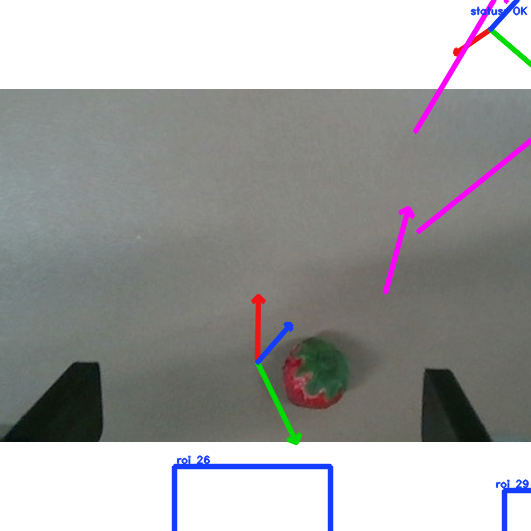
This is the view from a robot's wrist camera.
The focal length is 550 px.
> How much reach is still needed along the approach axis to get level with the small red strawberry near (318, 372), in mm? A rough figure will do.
82mm forward.
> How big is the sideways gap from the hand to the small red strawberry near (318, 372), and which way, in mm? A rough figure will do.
For the small red strawberry near (318, 372): 20mm to the right.
